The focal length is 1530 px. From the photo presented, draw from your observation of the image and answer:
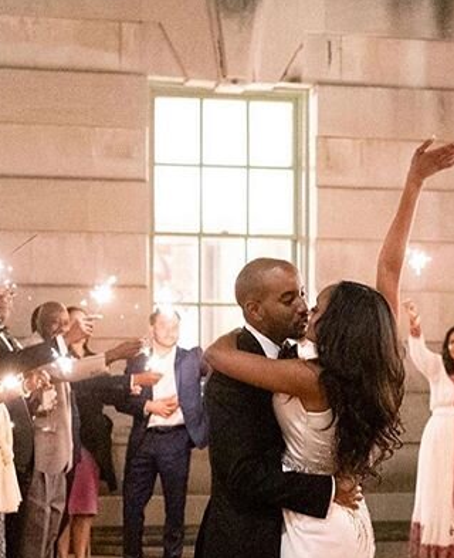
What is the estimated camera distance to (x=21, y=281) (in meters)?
12.5

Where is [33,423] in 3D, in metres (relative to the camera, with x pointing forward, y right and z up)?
(9.55, -1.20, -0.90)

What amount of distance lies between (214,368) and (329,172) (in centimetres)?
836

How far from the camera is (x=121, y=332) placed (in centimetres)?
1269

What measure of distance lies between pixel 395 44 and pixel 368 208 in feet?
4.75

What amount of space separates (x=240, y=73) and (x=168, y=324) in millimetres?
2674

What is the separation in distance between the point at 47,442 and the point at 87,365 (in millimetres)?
583

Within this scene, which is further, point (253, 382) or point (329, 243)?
point (329, 243)

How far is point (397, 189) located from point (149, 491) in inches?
144

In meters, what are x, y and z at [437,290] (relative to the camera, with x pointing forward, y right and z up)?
(13.17, 1.82, -0.10)

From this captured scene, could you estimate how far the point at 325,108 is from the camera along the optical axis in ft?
43.3

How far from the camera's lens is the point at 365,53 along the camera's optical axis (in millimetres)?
13286

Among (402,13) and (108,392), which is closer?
(108,392)

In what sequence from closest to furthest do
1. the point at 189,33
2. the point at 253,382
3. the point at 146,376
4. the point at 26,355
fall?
the point at 253,382 < the point at 26,355 < the point at 146,376 < the point at 189,33

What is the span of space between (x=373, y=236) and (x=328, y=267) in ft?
1.65

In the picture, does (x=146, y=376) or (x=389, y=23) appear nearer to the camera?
(x=146, y=376)

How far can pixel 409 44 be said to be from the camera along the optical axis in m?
13.4

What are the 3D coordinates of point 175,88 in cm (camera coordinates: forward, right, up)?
(1332, -44, 163)

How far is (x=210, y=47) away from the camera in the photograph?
1310 centimetres

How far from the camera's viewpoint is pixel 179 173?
526 inches

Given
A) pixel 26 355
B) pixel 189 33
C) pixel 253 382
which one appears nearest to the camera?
pixel 253 382

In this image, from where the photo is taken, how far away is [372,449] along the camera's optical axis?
16.3 ft

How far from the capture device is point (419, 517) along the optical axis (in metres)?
11.4
